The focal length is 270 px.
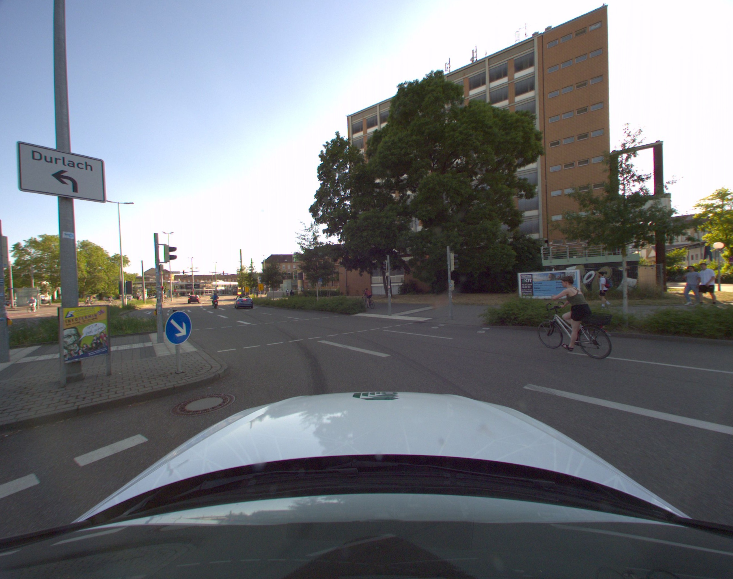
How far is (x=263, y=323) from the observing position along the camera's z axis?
14.2m

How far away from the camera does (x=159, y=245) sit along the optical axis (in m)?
8.86

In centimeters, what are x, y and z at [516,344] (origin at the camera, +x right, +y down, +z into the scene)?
(384, 149, 728)

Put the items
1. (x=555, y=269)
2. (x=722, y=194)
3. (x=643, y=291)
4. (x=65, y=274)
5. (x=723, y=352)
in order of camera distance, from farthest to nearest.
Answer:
(x=722, y=194), (x=555, y=269), (x=643, y=291), (x=723, y=352), (x=65, y=274)

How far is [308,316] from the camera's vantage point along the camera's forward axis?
702 inches

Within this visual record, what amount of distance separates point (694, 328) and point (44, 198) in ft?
47.3

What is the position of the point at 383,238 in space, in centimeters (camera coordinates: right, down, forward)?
(94, -384, 2161)

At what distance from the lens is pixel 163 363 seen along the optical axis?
5159mm

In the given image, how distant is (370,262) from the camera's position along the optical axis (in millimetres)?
27925

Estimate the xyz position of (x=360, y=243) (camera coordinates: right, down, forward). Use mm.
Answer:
(-850, -3451, 21501)

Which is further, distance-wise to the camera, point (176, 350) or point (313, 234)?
point (313, 234)

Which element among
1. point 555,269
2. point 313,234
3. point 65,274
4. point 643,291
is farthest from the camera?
point 313,234

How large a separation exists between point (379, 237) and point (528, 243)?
14.9 metres

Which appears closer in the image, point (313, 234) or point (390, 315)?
point (390, 315)

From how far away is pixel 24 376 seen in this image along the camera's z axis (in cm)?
556

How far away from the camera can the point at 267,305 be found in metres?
32.1

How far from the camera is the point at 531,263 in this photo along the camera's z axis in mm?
25382

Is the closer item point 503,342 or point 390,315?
point 503,342

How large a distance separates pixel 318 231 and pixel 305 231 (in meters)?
1.05

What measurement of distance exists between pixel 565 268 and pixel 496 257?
4.54 metres

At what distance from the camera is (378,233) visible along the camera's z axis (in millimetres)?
21325

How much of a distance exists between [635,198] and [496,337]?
5.55m

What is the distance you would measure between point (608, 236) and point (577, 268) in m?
9.52
